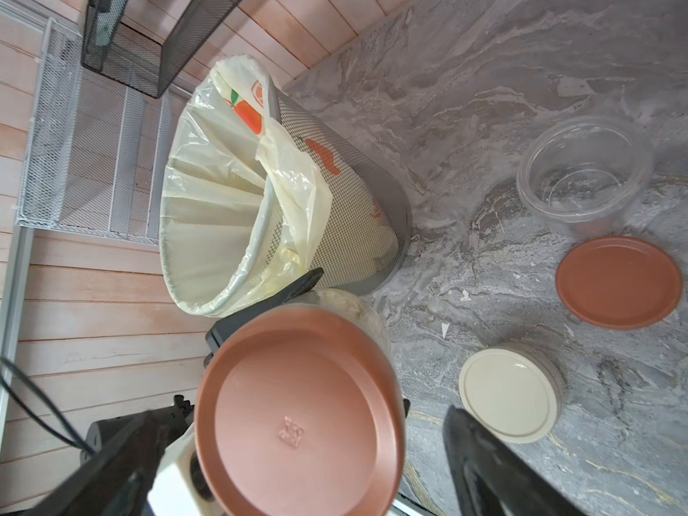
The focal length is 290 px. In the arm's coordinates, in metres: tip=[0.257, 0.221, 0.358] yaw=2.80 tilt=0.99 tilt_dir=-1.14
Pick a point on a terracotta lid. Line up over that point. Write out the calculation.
Terracotta lid: at (298, 420)
Spot straight below the gripper: (334, 419)
Offset right in the picture ≈ -0.012 m
Offset up in the picture ≈ -0.001 m
Picture right, in the arm's axes = (cos(yaw), sin(yaw)) = (cos(2.80), sin(2.80)) = (-0.942, 0.335)
Picture up, in the arm's axes = (-sin(yaw), cos(yaw)) = (-0.335, -0.942)
Move = offset right × picture right + offset up × picture up = -0.012 × (-0.942, 0.335) + (-0.001) × (-0.335, -0.942) = (0.012, -0.003) m
New position = tip + move = (0.257, 0.221) + (0.012, -0.003) = (0.269, 0.218) m
Distance to move = √(0.012² + (-0.003)²) = 0.012 m
Lined up before the move (within 0.02 m)? 0.012 < 0.02, so yes
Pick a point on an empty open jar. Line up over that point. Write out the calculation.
Empty open jar: at (585, 178)
Spot straight below the gripper: (334, 419)
Offset right in the picture ≈ 0.063 m
Offset up in the picture ≈ 0.173 m
Picture right, in the arm's axes = (cos(yaw), sin(yaw)) = (cos(2.80), sin(2.80)) = (-0.942, 0.335)
Picture up, in the arm's axes = (-sin(yaw), cos(yaw)) = (-0.335, -0.942)
Move = offset right × picture right + offset up × picture up = 0.063 × (-0.942, 0.335) + 0.173 × (-0.335, -0.942) = (-0.117, -0.142) m
New position = tip + move = (0.257, 0.221) + (-0.117, -0.142) = (0.140, 0.079) m
Distance to move = √((-0.117)² + (-0.142)²) = 0.184 m
Lined up before the move (within 0.02 m)? 0.184 ≥ 0.02, so no
